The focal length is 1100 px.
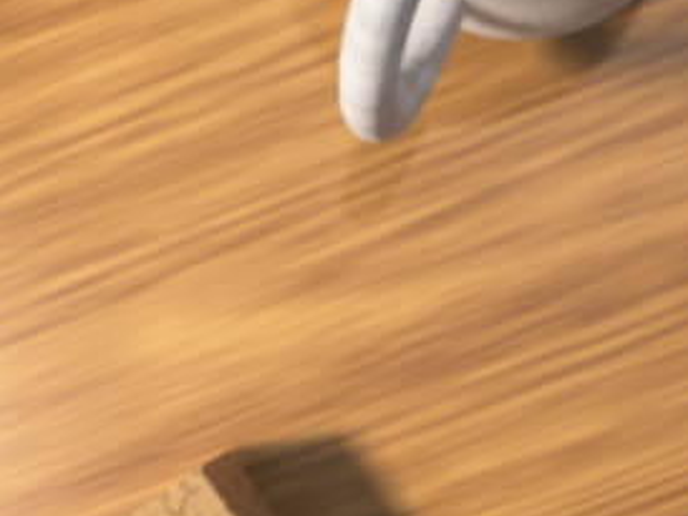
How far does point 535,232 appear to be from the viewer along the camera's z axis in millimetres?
262

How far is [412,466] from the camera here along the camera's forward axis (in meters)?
0.264

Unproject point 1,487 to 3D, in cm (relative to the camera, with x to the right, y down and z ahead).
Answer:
(-8.4, 5.7, 27.8)

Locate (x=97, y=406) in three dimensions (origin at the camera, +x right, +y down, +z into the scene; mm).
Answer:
(-60, 37, 275)

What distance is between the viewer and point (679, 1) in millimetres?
258

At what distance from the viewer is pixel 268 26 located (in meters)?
0.271

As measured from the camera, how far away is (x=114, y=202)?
275 millimetres

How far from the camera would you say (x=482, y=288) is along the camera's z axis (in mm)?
263

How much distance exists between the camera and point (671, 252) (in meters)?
0.257

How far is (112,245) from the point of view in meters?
0.275

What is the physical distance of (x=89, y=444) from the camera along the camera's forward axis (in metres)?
0.275
